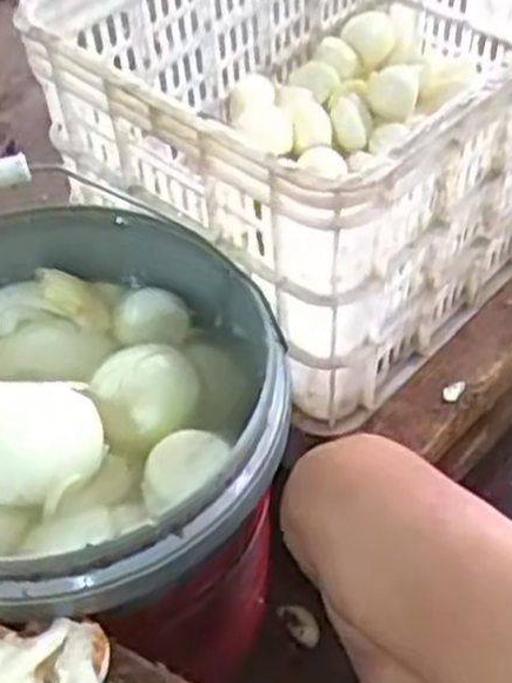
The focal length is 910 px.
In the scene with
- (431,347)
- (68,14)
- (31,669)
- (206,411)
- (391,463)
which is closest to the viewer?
(31,669)

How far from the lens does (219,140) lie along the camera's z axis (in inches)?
24.42

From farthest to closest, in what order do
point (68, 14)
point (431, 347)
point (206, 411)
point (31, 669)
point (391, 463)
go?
point (431, 347) > point (68, 14) > point (206, 411) > point (391, 463) > point (31, 669)

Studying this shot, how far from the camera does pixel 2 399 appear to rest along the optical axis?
588mm

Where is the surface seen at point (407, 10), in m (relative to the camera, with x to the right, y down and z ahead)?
(0.167, -0.361, 1.021)

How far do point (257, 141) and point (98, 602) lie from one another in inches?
21.26

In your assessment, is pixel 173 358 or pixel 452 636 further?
pixel 173 358

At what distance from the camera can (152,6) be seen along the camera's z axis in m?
0.80

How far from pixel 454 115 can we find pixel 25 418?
35.1 cm

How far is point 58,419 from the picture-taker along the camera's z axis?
59.6 centimetres

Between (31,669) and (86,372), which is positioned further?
(86,372)

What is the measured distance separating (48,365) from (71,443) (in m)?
0.13

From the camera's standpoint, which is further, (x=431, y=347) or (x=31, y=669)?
(x=431, y=347)

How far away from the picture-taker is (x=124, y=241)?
27.13 inches

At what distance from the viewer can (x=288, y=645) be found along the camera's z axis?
0.86 meters

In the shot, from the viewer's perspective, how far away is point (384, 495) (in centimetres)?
56.4

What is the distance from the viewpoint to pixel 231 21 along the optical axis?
0.87 metres

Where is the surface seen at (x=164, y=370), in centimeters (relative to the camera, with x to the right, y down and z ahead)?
(-6.3, 2.1, 63.7)

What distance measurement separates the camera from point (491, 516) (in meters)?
0.56

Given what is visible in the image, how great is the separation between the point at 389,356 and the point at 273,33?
14.16 inches

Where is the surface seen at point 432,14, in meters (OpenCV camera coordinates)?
(0.195, -0.358, 1.023)

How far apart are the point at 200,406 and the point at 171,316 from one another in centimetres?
8.1

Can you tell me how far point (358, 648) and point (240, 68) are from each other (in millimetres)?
578
